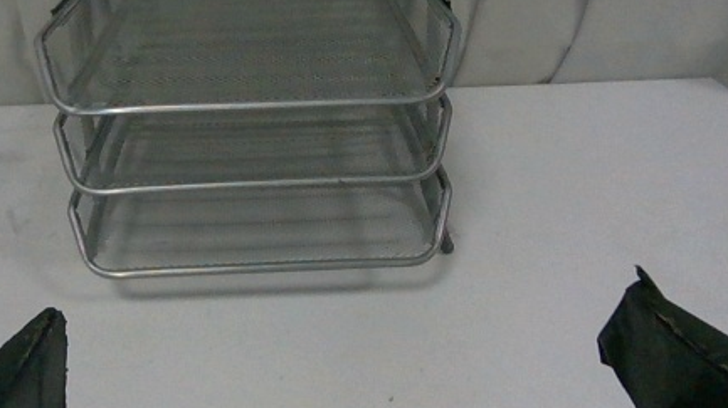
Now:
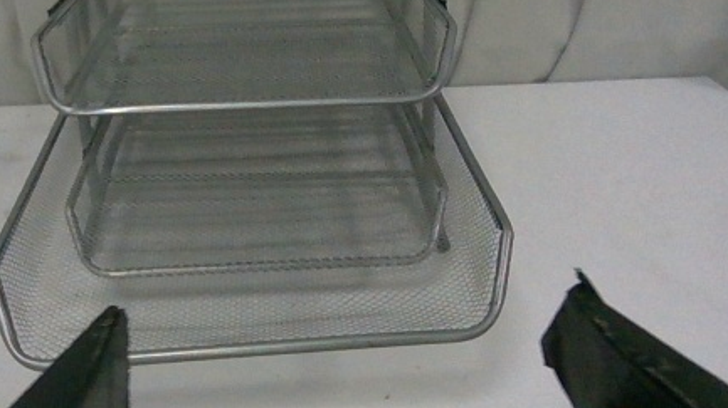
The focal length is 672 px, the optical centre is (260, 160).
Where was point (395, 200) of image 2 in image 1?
[399, 201]
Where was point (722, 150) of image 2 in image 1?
[726, 152]
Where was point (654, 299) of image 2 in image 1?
hidden
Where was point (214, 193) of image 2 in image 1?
[217, 194]
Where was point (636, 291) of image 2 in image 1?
hidden
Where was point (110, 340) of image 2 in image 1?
on the gripper
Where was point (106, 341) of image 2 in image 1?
on the gripper
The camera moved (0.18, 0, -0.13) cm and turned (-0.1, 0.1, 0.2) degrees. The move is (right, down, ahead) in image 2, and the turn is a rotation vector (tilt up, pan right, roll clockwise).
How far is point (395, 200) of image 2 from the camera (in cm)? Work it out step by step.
In image 1: (399, 201)
Lens distortion: small
Without the rotation = (399, 201) rotated by (0.1, -0.1, -0.2) degrees = (398, 199)
Shift in x = 398 - 395 = 3 px, too small to triangulate
Estimated depth ~ 58.5 cm
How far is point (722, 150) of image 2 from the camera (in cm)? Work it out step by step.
In image 1: (726, 152)
Lens distortion: small
Without the rotation = (726, 152) rotated by (0.1, -0.1, -0.2) degrees = (724, 149)
Shift in x = 724 - 722 = 2 px, too small to triangulate
Estimated depth ~ 63.6 cm
